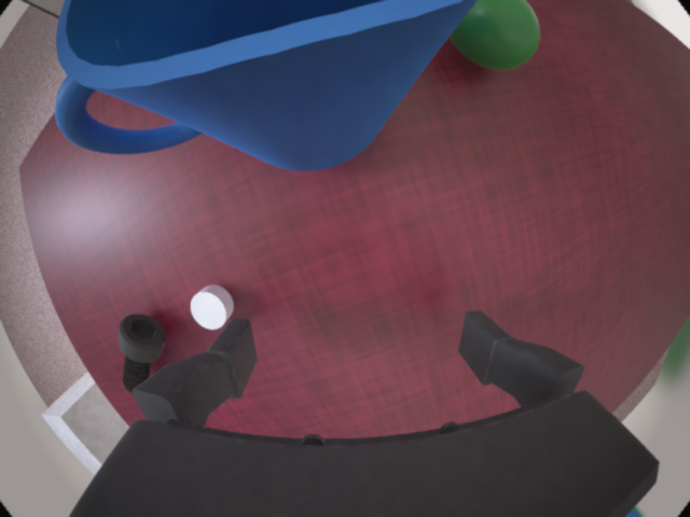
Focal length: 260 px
What's the z-distance of the spot at (523, 327) from the camera? Report lengths in m. Leave out the unit.
0.147
What's the straight distance from the cap at (211, 307) over to the mug at (248, 75)? Report lengths in m. Leave out the unit.
0.125
Where along the depth axis is the cap at (211, 307), counting from the camera? Report lengths in m. Leave out the unit.
0.122
I'd like the distance from the camera to the mug at (248, 75). Report lengths in m. Leave out the unit.
0.021
Estimate how far the spot at (147, 126) lies from the spot at (157, 256) in the physical scene. Report lengths in m. Leave out the unit.
0.078
Find which of the bolt at (139, 347) and the ball at (498, 33) lies farther from the camera.
bolt
Range to the spot at (157, 256)? Report lengths in m. Leave out the unit.
0.126
